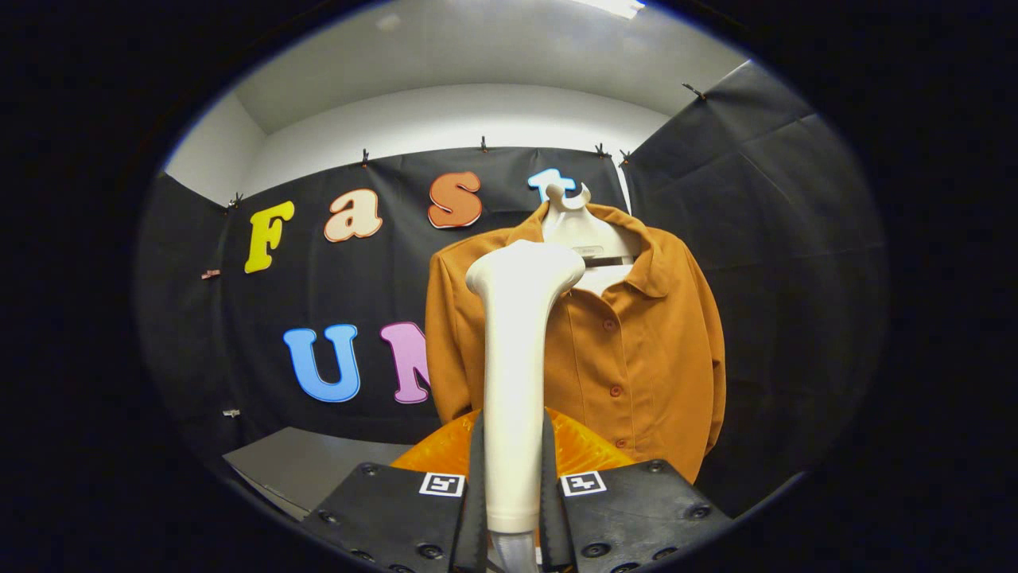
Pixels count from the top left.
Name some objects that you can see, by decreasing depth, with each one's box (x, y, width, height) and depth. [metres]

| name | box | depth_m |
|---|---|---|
| blue letter | [528, 168, 48, 34] | 0.999 |
| orange letter | [428, 172, 54, 56] | 0.899 |
| orange letter | [324, 189, 59, 53] | 0.798 |
| pink letter | [380, 322, 49, 81] | 0.786 |
| blue letter | [283, 324, 76, 79] | 0.674 |
| white mannequin | [542, 183, 99, 113] | 0.359 |
| brown button-up shirt | [425, 202, 300, 280] | 0.312 |

